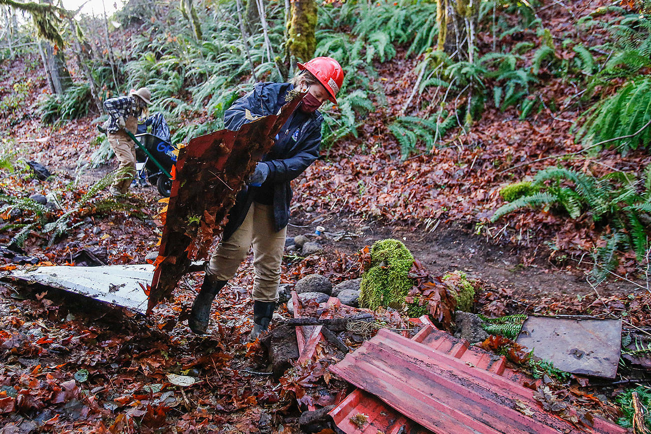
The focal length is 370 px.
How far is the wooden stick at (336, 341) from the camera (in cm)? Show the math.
Endpoints: (321, 327), (347, 353)
Physical span ≈ 29.2 cm
Span in the image = sqrt((347 - 321)^2 + (353 - 327)^2) = 37 px
Depth = focal length * physical span / span in the image = 370 * 29.2 / 37 = 292.0 cm
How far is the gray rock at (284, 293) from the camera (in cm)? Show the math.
Endpoints: (285, 283), (285, 302)
Physical span ≈ 24.5 cm
Span in the image = 302 - 283 = 19 px
Depth = focal length * physical span / span in the image = 370 * 24.5 / 19 = 477.1 cm
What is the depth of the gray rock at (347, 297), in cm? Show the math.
Endpoints: (336, 297), (359, 297)
Physical span ≈ 27.4 cm
Span in the image = 359 - 336 = 23 px
Depth = focal length * physical span / span in the image = 370 * 27.4 / 23 = 440.8 cm
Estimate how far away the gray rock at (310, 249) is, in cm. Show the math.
Endpoints: (301, 253), (322, 246)
Physical span ≈ 36.4 cm
Span in the image = sqrt((322 - 301)^2 + (253 - 246)^2) = 22 px
Depth = focal length * physical span / span in the image = 370 * 36.4 / 22 = 612.2 cm
